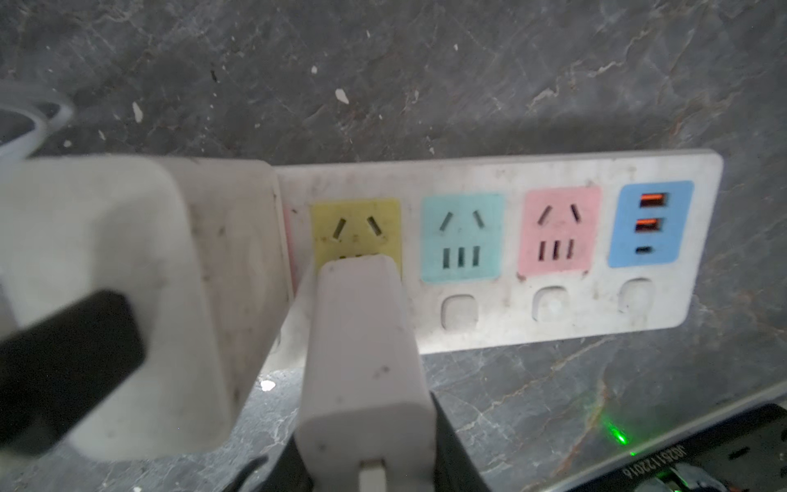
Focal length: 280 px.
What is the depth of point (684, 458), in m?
0.192
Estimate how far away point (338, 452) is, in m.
0.057
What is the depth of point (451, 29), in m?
0.120
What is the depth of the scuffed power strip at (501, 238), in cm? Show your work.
True size ≈ 7.8 cm
Edge pixels: (498, 157), (505, 344)
Size in the image = √((505 - 498)² + (344 - 157)²) = 187 px
Depth = focal length × true size / size in the image = 280 × 7.8 / 187 = 11.7 cm
